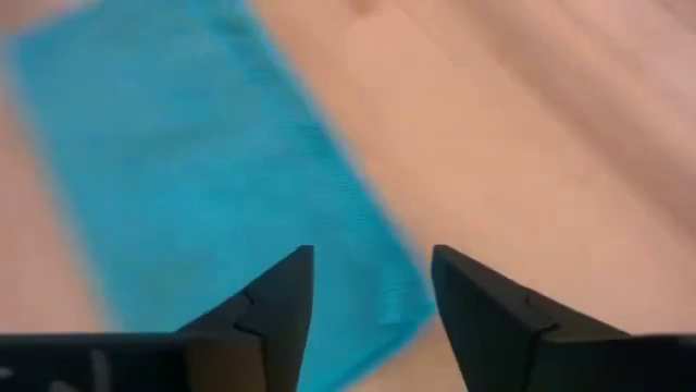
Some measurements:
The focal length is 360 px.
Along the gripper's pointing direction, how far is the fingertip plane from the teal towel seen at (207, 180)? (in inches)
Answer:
3.7 inches
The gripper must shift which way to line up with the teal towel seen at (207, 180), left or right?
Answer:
Left
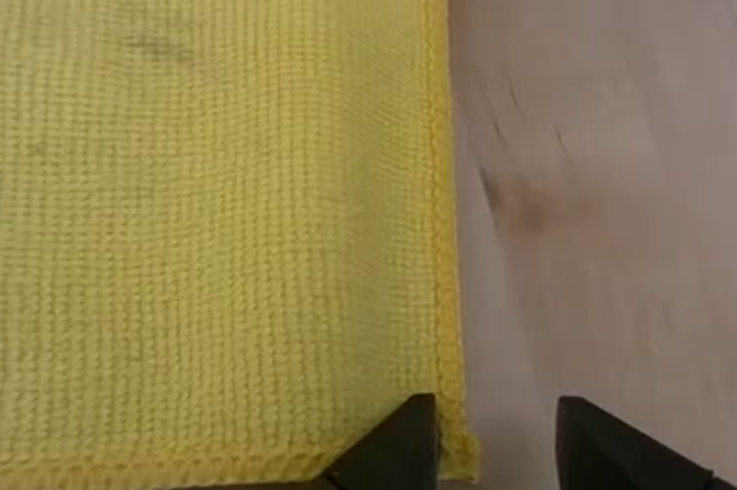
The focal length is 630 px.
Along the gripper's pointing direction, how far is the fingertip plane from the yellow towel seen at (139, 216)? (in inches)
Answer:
0.5 inches
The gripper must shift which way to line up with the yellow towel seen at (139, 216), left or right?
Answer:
Left
